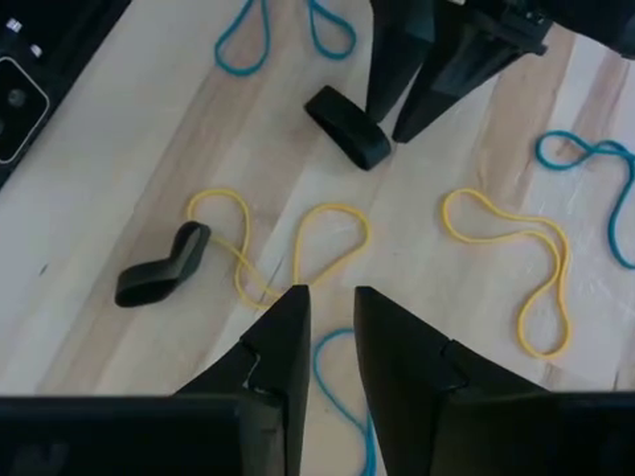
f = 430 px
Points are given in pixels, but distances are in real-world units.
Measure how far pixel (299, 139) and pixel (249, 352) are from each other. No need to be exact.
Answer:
Roughly 21 cm.
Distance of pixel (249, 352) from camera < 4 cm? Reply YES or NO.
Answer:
NO.
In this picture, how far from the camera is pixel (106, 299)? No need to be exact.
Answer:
Its depth is about 22 cm.
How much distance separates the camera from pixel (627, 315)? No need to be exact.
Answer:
Roughly 27 cm.
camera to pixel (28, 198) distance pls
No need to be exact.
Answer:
It's about 22 cm away.
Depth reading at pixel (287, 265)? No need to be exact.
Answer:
It's 24 cm away.
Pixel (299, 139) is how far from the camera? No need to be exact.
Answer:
Maybe 26 cm.
